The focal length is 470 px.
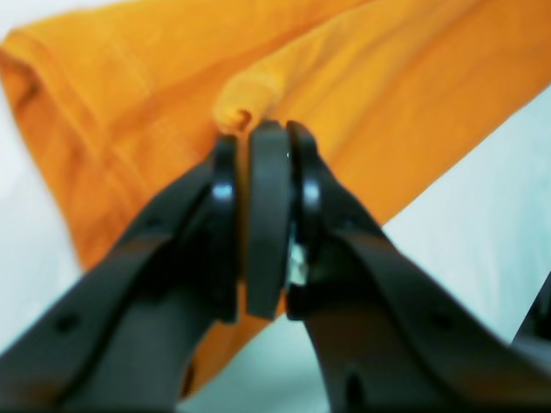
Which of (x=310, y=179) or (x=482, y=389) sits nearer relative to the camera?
(x=482, y=389)

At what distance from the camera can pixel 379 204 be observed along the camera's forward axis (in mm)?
284

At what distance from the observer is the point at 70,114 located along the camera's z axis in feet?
0.557

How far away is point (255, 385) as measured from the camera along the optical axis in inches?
10.10

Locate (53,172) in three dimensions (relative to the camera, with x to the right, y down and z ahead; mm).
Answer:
(-83, -13, 172)

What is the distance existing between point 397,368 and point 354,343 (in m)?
0.016

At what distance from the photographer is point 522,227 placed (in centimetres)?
42.8

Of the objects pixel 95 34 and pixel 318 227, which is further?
pixel 95 34

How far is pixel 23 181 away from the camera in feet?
0.571

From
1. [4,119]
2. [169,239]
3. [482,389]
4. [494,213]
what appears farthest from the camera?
[494,213]

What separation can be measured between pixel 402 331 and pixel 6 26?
6.77 inches

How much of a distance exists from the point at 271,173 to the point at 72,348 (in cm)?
5.1

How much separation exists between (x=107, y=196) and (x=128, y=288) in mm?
114

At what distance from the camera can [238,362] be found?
0.248m

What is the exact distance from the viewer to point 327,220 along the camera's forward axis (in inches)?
3.67

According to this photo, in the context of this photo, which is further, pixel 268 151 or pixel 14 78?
pixel 14 78

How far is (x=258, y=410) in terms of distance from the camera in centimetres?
26.1

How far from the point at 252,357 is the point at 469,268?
0.203 meters

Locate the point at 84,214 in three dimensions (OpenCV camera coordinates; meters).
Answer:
(-0.073, 0.003, 0.177)

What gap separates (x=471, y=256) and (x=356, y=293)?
12.77 inches

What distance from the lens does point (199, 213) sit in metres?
0.096

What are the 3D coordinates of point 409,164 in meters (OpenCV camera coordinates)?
(0.084, -0.027, 0.300)

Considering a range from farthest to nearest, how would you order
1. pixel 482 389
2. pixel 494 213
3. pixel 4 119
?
pixel 494 213
pixel 4 119
pixel 482 389
